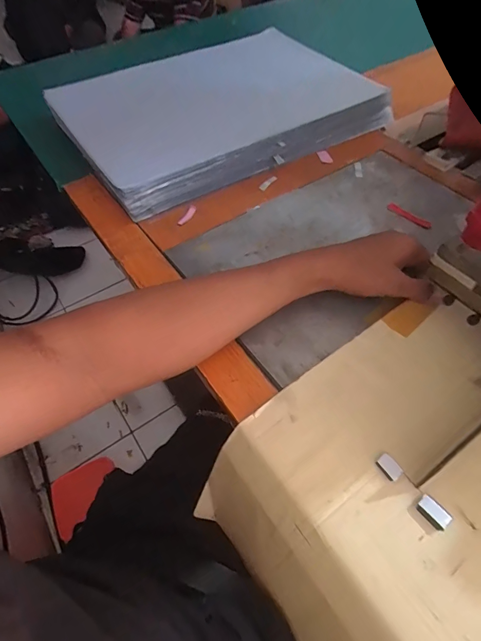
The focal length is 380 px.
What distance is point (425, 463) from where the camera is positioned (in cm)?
31.6

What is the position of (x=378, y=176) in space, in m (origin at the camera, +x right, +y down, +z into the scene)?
(0.208, -0.216, 0.573)

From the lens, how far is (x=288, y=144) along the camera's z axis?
576mm

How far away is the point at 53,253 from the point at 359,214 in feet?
4.930

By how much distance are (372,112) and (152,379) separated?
22.38 inches

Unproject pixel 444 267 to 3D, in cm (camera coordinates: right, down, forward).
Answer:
(18.7, -4.8, 34.9)

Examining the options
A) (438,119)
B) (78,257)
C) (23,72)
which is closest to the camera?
(438,119)

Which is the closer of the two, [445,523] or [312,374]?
[445,523]

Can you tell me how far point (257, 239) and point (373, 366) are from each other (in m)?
0.219

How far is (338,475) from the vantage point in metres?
0.315

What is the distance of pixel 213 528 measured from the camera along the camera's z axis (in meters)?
0.410

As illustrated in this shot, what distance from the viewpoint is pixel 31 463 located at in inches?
46.53

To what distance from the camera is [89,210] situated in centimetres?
53.3

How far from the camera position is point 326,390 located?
1.171ft

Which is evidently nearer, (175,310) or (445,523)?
(445,523)

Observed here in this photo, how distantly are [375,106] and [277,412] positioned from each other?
0.549m

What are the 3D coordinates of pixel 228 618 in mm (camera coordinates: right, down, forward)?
(-10, 249, 318)

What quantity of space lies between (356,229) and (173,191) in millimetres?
250

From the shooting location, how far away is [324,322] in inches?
16.13

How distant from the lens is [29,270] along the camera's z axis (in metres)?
1.620

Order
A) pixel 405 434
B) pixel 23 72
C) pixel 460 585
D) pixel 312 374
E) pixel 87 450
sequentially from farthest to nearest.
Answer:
pixel 87 450, pixel 23 72, pixel 312 374, pixel 405 434, pixel 460 585

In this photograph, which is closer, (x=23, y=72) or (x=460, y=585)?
(x=460, y=585)

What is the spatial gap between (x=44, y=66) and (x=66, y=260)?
936 millimetres
